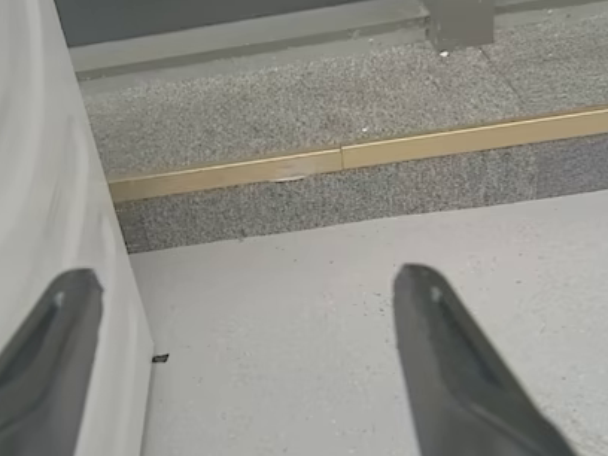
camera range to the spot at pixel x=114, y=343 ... 0.678 m.
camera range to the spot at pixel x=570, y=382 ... 0.754 m.
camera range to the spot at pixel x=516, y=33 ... 1.164 m.
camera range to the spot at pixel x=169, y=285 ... 0.937 m.
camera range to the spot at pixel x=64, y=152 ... 0.600 m.
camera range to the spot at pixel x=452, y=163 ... 0.961 m.
